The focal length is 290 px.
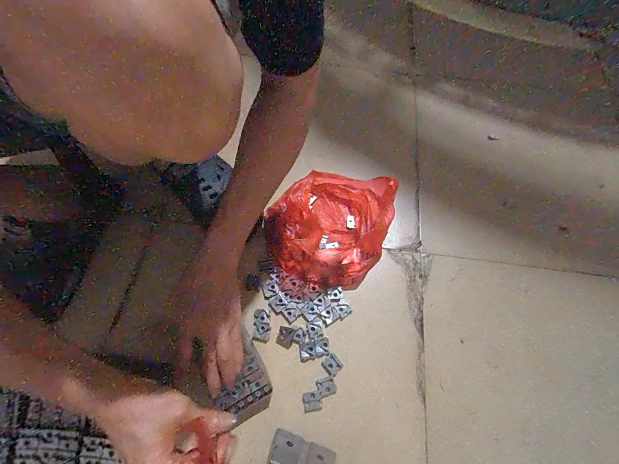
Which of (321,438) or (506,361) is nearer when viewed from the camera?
(321,438)

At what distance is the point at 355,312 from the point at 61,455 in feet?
1.400

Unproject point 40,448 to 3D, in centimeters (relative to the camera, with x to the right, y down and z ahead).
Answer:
(-33.6, 27.2, 35.9)

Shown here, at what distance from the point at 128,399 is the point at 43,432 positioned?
204 millimetres

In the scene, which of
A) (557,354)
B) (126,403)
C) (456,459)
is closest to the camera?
(126,403)

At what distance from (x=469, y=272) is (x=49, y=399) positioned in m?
0.646

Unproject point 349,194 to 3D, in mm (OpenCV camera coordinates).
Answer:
(79, -72, 562)

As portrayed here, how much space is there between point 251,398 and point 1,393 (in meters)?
0.318

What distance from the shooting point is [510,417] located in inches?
15.98

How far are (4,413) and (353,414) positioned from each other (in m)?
0.456

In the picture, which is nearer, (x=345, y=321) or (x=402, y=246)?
(x=345, y=321)

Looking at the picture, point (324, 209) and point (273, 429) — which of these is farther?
point (324, 209)

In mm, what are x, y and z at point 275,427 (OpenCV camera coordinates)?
(-47, 278, 399)

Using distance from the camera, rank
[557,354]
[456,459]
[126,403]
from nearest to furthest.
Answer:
1. [126,403]
2. [456,459]
3. [557,354]

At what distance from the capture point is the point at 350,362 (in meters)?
0.435

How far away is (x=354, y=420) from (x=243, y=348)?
0.622 feet

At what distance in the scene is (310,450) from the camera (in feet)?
1.232

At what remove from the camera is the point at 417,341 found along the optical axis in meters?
0.458

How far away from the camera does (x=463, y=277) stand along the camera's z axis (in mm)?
496

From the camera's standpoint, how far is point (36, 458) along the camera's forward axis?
35.7 centimetres

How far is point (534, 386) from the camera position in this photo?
41.5 cm

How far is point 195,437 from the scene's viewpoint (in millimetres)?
275

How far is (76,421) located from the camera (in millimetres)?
364
